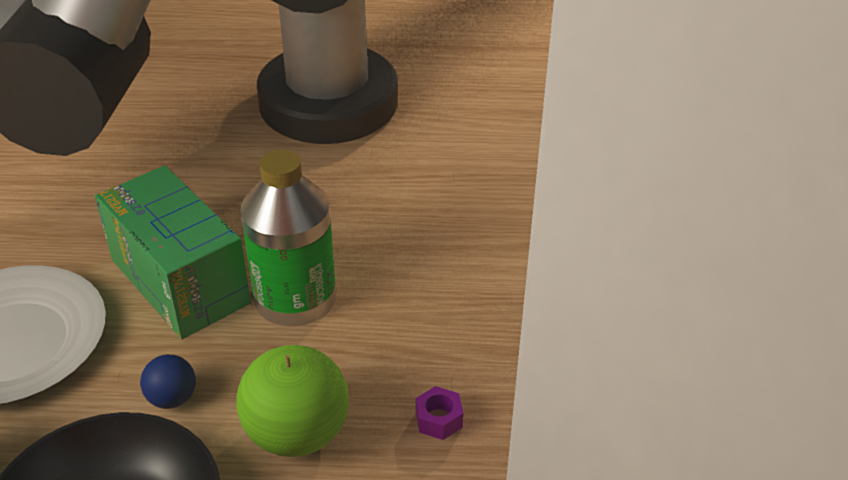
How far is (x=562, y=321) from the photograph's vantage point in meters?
0.398

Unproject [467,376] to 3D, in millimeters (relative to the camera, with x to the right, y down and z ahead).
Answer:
(33, 104, 773)

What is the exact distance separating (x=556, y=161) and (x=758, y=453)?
122 millimetres

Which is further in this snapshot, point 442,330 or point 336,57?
point 336,57

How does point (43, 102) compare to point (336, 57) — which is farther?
point (336, 57)

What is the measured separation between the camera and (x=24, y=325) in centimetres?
80.5

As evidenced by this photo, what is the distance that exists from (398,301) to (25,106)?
13.32 inches

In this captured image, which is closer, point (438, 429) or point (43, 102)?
point (438, 429)

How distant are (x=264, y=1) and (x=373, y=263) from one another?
48.2 centimetres

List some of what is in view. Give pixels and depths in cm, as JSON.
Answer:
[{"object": "nut", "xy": [443, 403], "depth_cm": 74.4}, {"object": "ball", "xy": [168, 381], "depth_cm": 72.3}]

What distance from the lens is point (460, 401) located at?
2.405 ft

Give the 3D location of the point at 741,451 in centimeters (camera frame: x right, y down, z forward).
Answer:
(9.8, 6.5, 31.1)

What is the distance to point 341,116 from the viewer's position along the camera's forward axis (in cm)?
97.4

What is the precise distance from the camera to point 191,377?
736mm

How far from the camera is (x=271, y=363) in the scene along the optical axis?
0.689 metres

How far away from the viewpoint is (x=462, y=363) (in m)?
0.783

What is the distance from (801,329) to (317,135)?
2.475 ft

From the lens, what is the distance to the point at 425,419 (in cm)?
72.1
